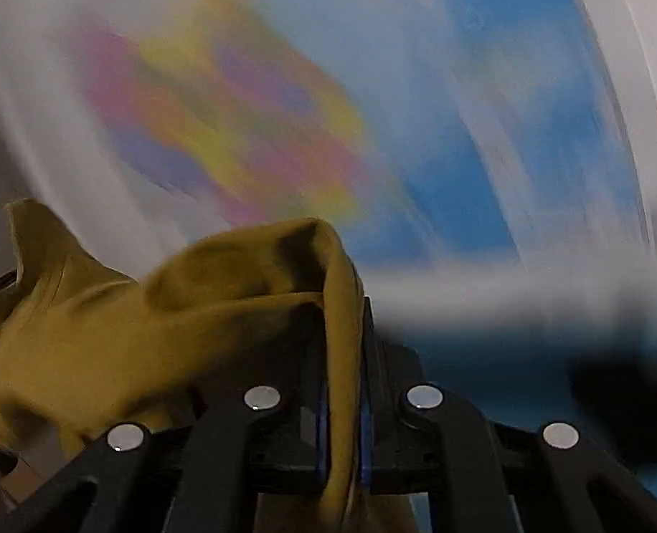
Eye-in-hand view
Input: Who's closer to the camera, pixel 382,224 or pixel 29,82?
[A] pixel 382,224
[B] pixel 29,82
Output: [A] pixel 382,224
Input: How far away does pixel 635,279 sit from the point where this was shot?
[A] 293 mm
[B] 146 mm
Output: [A] 293 mm
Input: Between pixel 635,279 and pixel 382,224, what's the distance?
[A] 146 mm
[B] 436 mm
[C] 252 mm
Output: [C] 252 mm
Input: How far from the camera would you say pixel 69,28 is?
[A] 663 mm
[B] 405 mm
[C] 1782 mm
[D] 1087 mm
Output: [A] 663 mm
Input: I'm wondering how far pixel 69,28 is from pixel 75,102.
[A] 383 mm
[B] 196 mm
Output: [B] 196 mm
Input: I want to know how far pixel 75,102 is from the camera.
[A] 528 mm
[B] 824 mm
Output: [B] 824 mm
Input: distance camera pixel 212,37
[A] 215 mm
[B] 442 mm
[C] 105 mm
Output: [B] 442 mm
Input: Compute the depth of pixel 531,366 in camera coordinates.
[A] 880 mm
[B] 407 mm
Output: [B] 407 mm
